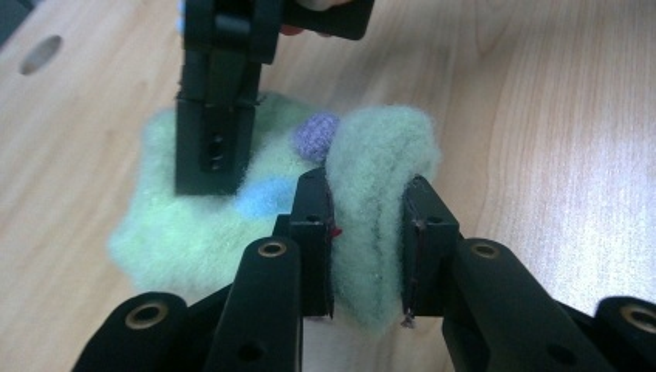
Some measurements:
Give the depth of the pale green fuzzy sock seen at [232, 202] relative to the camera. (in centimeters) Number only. 11.5
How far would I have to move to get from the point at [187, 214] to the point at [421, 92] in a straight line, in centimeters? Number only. 11.8
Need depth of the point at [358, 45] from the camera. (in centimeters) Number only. 18.8
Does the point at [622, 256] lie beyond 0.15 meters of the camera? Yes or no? no
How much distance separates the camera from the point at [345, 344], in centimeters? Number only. 12.4
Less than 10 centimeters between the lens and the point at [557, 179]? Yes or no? no
